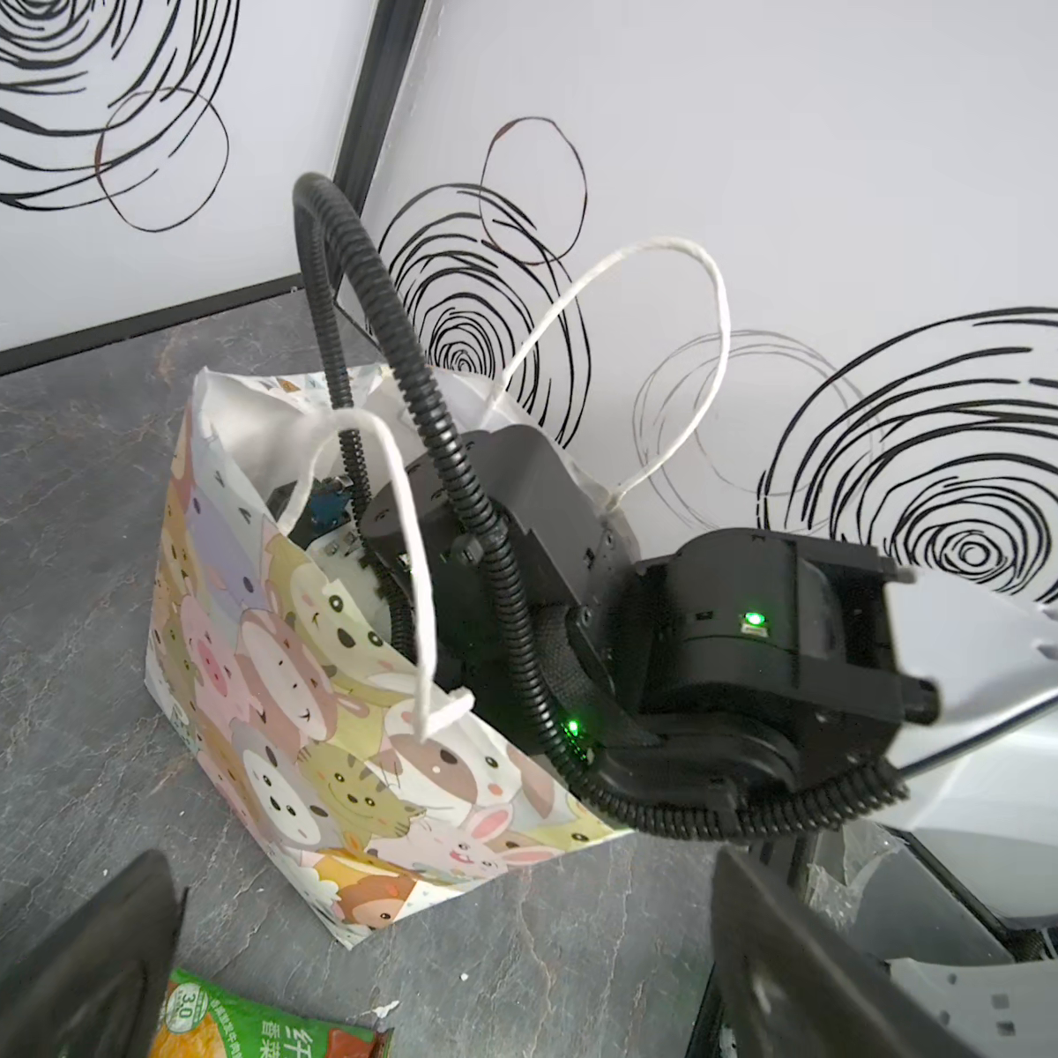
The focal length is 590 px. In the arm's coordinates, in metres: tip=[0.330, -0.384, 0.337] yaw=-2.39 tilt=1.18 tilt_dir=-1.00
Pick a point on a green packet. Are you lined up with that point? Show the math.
Green packet: pixel (214, 1023)
Going straight down, the gripper lands at: (217, 983)
Gap right in the image: about 0.001 m
Gap up in the image: about -0.016 m
Image right, in the arm's axes = (cos(yaw), sin(yaw)) = (cos(-2.39), sin(-2.39)) = (-0.731, -0.683)
Image up, in the arm's axes = (-sin(yaw), cos(yaw)) = (0.683, -0.731)
Move = gap right * image right + gap up * image up = 0.001 * (-0.731, -0.683) + (-0.016) * (0.683, -0.731) = (-0.012, 0.011) m
Goal = tip + move = (0.330, -0.384) + (-0.012, 0.011) = (0.318, -0.373) m
Length of the move = sqrt((-0.012)^2 + 0.011^2) = 0.016 m
Lined up (within 0.02 m)? 0.016 < 0.02, so yes
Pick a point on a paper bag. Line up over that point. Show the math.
Paper bag: pixel (391, 821)
Going straight down, the gripper lands at: (217, 983)
Gap right in the image: about 0.038 m
Gap up in the image: about 0.044 m
Image right, in the arm's axes = (cos(yaw), sin(yaw)) = (cos(-2.39), sin(-2.39)) = (-0.731, -0.683)
Image up, in the arm's axes = (-sin(yaw), cos(yaw)) = (0.683, -0.731)
Move = gap right * image right + gap up * image up = 0.038 * (-0.731, -0.683) + 0.044 * (0.683, -0.731) = (0.002, -0.058) m
Goal = tip + move = (0.330, -0.384) + (0.002, -0.058) = (0.332, -0.442) m
Length of the move = sqrt(0.002^2 + (-0.058)^2) = 0.058 m
Lined up to begin with (within 0.02 m)? 0.058 >= 0.02, so no
